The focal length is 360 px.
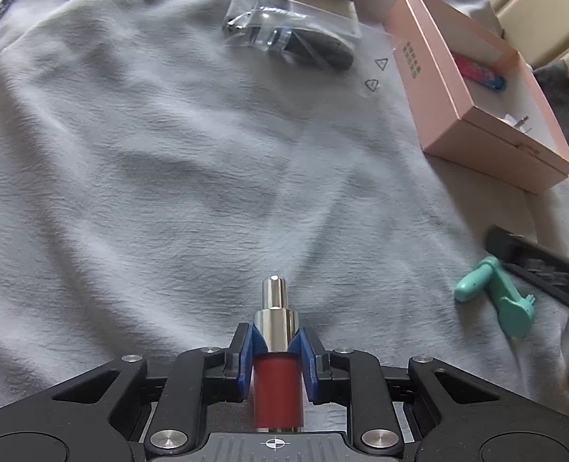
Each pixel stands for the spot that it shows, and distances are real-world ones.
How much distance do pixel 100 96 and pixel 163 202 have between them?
0.09m

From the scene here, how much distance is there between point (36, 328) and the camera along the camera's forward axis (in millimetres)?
142

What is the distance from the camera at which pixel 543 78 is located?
17.74 inches

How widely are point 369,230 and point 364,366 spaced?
0.15 meters

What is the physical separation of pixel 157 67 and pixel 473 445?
272mm

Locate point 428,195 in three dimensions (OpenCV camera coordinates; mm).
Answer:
(115, -29, 270)

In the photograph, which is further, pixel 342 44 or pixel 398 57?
pixel 398 57

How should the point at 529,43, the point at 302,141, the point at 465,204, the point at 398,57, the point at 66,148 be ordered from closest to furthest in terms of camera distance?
the point at 66,148 < the point at 302,141 < the point at 465,204 < the point at 398,57 < the point at 529,43

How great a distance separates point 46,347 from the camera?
14.0 cm

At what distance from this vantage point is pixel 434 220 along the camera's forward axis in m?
0.26

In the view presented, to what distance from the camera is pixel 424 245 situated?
24.7 cm

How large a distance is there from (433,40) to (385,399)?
1.053 feet

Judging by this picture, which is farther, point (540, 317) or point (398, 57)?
point (398, 57)

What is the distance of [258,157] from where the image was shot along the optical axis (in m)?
0.23

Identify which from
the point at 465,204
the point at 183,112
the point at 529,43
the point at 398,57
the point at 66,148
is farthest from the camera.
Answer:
the point at 529,43

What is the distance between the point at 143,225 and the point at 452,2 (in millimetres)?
593

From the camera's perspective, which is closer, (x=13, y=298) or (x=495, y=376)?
(x=13, y=298)

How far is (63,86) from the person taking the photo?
0.634 ft

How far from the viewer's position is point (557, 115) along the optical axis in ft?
1.43

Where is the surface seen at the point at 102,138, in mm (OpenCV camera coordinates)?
(-111, -58, 195)

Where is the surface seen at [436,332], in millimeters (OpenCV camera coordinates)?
(105, 68, 222)

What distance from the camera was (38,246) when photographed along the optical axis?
0.16m

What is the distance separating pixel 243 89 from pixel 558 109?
520 millimetres
